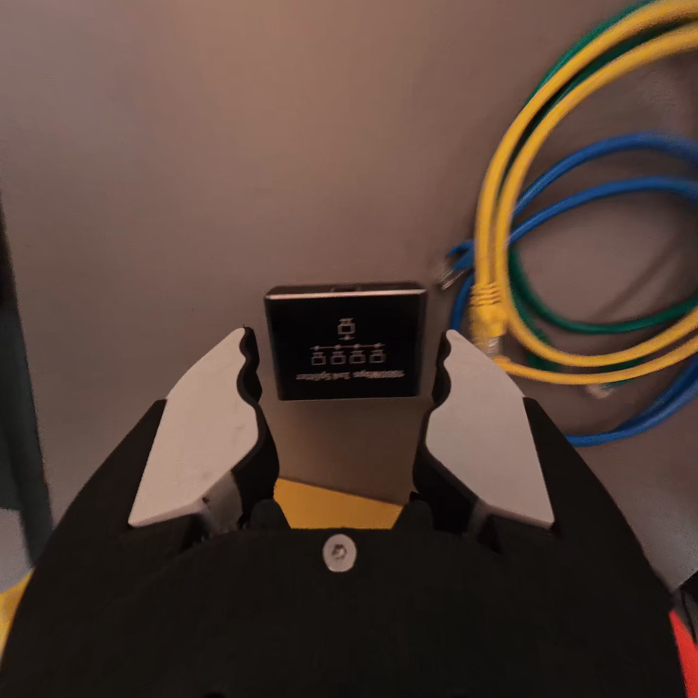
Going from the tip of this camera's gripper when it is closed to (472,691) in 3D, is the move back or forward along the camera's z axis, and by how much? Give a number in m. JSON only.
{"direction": "back", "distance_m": 0.107}

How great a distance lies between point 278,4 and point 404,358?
0.17 metres

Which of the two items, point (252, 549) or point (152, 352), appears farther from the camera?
point (152, 352)

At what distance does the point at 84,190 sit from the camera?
15.3 centimetres

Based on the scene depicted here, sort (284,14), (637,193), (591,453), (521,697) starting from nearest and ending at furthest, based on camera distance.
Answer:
(521,697), (284,14), (637,193), (591,453)

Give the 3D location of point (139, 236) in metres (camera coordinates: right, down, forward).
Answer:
(-0.116, -0.062, 0.162)

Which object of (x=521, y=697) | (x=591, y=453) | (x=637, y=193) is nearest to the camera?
(x=521, y=697)

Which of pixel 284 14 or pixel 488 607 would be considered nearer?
pixel 488 607

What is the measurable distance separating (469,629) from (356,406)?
0.17 metres

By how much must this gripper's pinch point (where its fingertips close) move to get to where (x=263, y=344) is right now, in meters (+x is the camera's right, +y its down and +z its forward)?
(-0.054, 0.006, 0.044)

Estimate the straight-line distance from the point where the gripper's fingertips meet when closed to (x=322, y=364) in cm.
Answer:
2.9

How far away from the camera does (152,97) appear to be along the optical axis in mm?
137

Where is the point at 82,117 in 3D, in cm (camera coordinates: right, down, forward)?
(-12.8, -11.1, 14.0)

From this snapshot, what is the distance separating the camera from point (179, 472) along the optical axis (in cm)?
6.7

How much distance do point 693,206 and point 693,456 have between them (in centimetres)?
18.7

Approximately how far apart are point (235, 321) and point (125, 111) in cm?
11.1

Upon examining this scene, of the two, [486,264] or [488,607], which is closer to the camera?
[488,607]

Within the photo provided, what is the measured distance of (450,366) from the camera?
0.327ft

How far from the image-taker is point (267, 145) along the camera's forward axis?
0.477 feet

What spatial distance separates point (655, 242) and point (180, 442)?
0.805 feet

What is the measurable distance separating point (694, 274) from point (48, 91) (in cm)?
35.0

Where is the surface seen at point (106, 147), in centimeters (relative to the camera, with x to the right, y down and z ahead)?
(-12.0, -10.0, 14.5)

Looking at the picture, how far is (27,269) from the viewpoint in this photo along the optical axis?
0.553 ft

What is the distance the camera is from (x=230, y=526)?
69mm

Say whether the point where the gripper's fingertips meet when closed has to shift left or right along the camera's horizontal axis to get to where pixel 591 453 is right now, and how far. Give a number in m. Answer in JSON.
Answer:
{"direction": "right", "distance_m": 0.184}

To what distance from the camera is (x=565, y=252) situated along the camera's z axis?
0.17 metres

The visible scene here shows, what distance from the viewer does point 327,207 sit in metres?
0.16
